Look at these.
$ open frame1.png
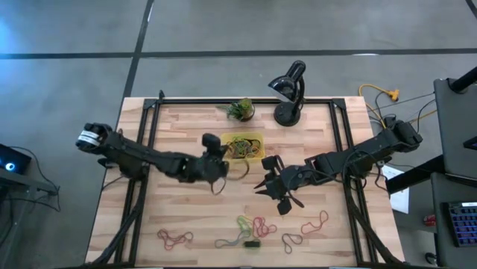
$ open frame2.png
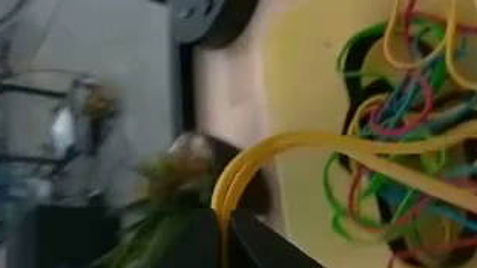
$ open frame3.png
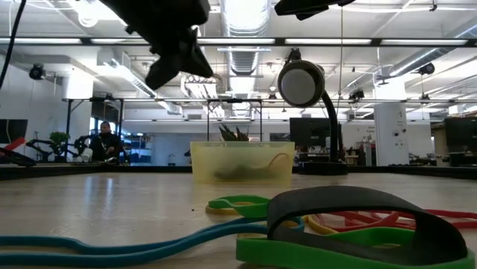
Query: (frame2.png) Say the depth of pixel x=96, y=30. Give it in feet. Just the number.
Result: 11.2
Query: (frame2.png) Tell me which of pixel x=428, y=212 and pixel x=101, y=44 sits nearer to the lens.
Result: pixel x=428, y=212
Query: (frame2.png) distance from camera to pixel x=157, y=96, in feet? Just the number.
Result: 8.3
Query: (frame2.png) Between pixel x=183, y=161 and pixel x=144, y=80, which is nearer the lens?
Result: pixel x=183, y=161
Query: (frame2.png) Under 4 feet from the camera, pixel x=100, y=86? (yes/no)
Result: No.
